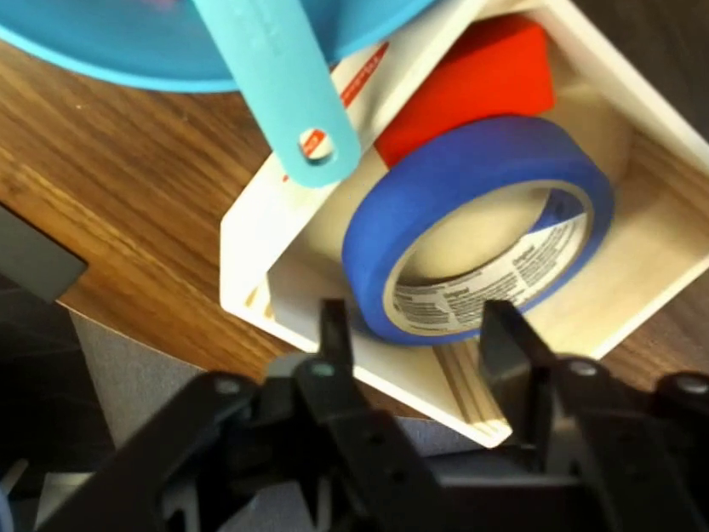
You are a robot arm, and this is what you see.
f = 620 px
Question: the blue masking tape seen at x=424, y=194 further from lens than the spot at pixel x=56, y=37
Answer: yes

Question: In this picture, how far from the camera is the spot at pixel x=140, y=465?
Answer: 3.7 inches

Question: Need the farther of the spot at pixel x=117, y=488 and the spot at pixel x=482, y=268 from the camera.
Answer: the spot at pixel x=482, y=268

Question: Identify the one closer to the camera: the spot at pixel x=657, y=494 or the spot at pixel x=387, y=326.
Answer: the spot at pixel x=657, y=494

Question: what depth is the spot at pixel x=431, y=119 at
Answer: 8.0 inches

